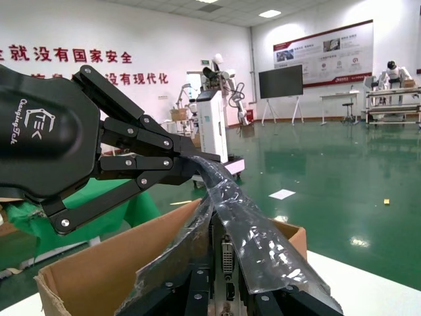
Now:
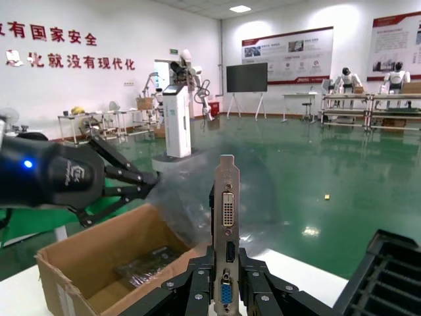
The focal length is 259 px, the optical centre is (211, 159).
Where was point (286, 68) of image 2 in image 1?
[322, 68]
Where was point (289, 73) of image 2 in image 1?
[326, 74]
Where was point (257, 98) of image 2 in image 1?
[293, 102]
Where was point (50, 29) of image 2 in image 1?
[90, 51]
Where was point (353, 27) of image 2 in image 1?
[397, 17]
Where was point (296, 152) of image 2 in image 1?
[341, 155]
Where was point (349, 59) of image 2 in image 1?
[394, 52]
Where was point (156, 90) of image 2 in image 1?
[190, 101]
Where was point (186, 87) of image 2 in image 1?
[220, 92]
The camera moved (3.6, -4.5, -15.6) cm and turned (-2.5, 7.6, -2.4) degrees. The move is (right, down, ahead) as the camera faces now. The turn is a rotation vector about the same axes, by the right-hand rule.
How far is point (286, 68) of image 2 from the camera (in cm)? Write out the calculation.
In image 1: (322, 68)
Lens distortion: small
With the camera's turn undone = (322, 68) rotated by (2.5, -7.6, 2.4) degrees = (288, 64)
Parallax in y = 64 - 68 = -4 px, too small to triangulate
Depth by eye ~ 675.7 cm
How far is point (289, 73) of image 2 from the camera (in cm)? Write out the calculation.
In image 1: (326, 74)
Lens distortion: small
With the camera's turn undone = (326, 74) rotated by (2.5, -7.6, 2.4) degrees = (292, 70)
Parallax in x = 292 - 289 = 3 px, too small to triangulate
Depth by eye ~ 673.3 cm
